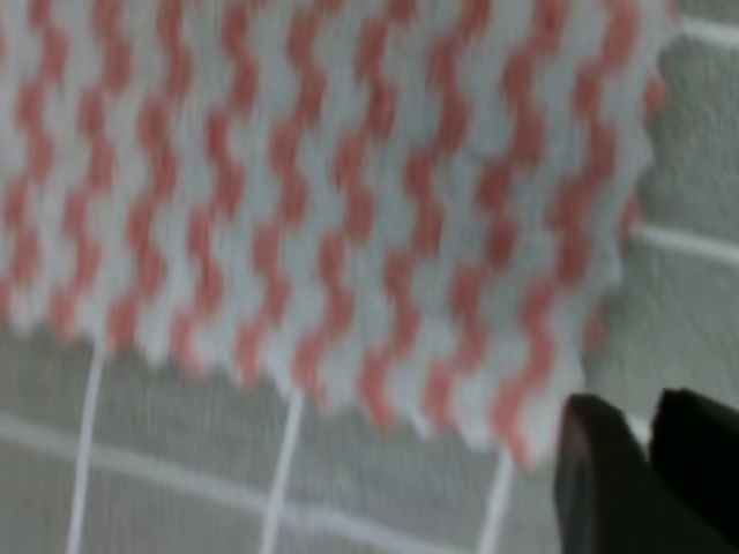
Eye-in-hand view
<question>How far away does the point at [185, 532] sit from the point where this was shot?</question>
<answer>16.9 cm, roughly.</answer>
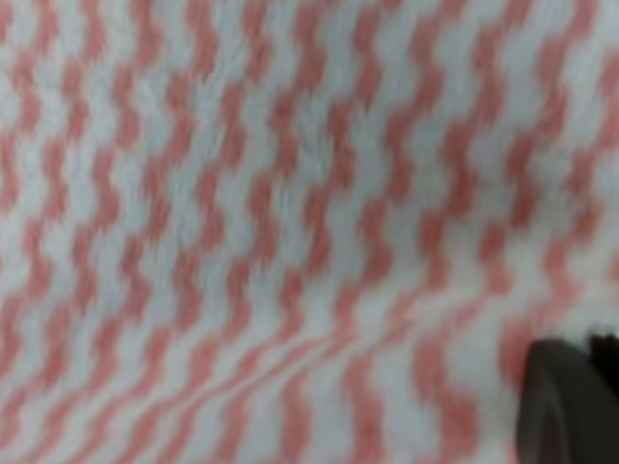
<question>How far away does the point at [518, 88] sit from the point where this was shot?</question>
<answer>16.3 cm, roughly.</answer>
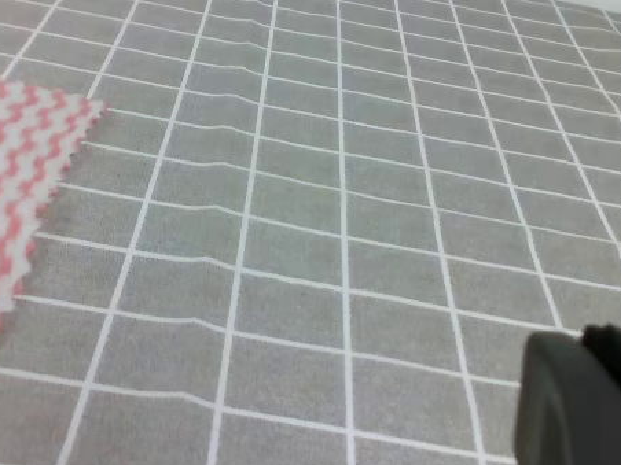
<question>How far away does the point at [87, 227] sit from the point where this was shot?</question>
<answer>35.4 cm, roughly.</answer>
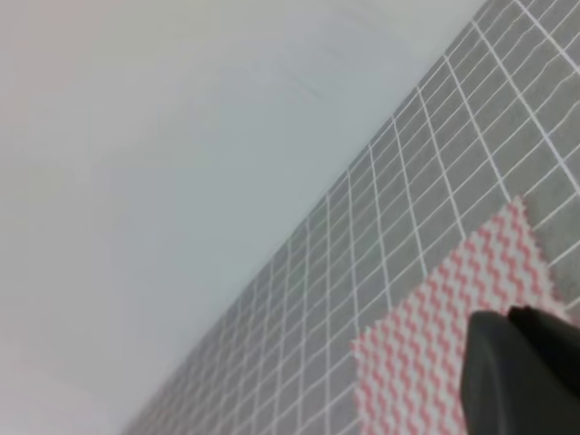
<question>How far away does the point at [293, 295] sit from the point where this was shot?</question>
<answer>75.2 cm, roughly.</answer>
